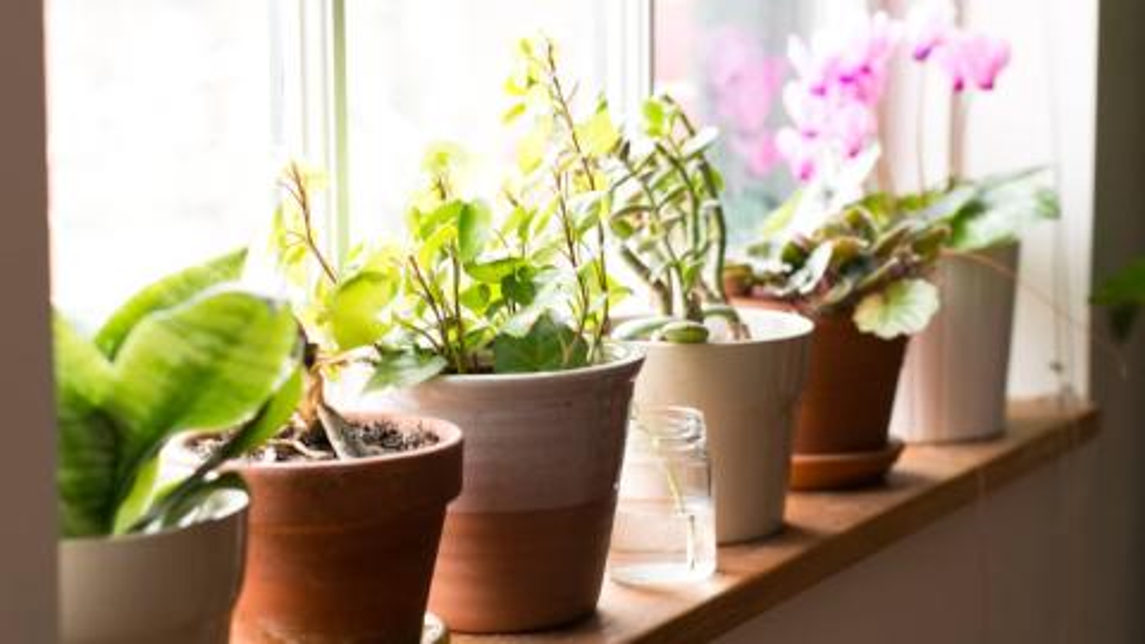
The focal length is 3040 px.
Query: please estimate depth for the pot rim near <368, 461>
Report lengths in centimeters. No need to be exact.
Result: Approximately 146 cm.
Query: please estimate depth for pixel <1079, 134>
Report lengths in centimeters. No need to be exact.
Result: Approximately 229 cm.
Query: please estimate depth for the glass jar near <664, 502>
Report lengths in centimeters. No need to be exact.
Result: Approximately 176 cm.
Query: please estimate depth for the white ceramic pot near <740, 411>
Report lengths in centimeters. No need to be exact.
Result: Approximately 180 cm.
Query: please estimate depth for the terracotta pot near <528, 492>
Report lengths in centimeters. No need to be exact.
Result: Approximately 159 cm.
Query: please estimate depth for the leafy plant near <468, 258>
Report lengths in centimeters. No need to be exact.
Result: Approximately 159 cm.
